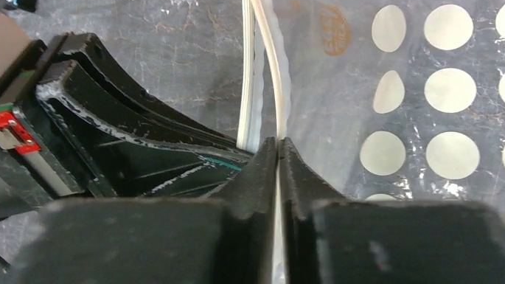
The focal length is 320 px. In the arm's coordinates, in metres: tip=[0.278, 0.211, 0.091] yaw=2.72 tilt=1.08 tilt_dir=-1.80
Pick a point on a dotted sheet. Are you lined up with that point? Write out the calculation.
Dotted sheet: pixel (441, 62)
Where the gripper would land if it went straight down: (317, 148)
Error right in the image ≈ 0.085 m
Error up in the image ≈ 0.056 m
Image right, in the arm's axes = (cos(yaw), sin(yaw)) = (cos(2.72), sin(2.72)) = (-0.912, 0.409)
Image up, in the arm's axes = (-sin(yaw), cos(yaw)) = (-0.409, -0.912)
Move = error right × image right + error up × image up = 0.085 × (-0.912, 0.409) + 0.056 × (-0.409, -0.912) = (-0.100, -0.016) m
New position = tip + move = (0.278, 0.211) + (-0.100, -0.016) = (0.178, 0.195) m
Length of the move = √((-0.100)² + (-0.016)²) = 0.101 m
Lined up (within 0.02 m)? 0.101 ≥ 0.02, so no
